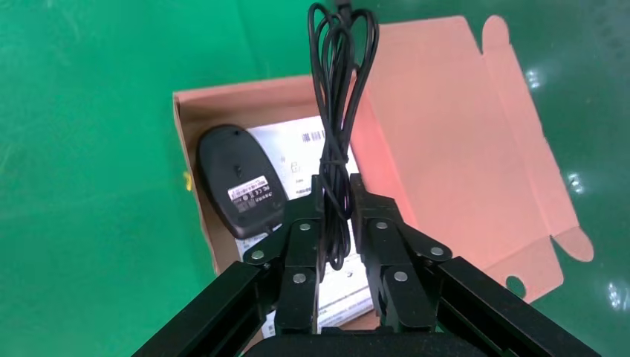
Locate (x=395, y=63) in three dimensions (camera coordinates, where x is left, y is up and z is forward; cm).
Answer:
(-8.2, 12.3, 33.6)

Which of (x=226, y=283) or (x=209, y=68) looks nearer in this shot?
(x=226, y=283)

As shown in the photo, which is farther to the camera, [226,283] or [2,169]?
[2,169]

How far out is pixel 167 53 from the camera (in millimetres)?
306

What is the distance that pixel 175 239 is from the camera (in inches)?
10.80

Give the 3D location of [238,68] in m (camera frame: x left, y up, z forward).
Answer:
(0.081, 0.117, 0.333)

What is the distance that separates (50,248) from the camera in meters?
0.24

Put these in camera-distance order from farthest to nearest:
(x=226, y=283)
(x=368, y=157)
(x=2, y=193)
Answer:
1. (x=368, y=157)
2. (x=2, y=193)
3. (x=226, y=283)

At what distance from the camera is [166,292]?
0.862 feet

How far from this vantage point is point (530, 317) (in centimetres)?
7.5

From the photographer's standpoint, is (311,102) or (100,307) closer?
(100,307)

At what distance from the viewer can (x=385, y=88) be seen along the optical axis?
0.32 metres

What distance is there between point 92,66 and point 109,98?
3.2 centimetres

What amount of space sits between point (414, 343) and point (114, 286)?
10.29 inches

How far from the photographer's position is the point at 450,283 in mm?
90

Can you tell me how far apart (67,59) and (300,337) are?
32.1 cm

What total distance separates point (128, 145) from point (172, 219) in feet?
0.24

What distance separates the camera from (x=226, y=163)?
281 millimetres

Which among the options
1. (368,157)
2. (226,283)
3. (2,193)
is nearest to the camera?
(226,283)

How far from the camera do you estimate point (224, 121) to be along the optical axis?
12.27 inches

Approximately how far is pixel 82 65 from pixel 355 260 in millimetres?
304

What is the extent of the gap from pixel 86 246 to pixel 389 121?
0.28m

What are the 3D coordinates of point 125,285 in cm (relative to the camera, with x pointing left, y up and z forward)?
(15.0, -8.1, 25.3)
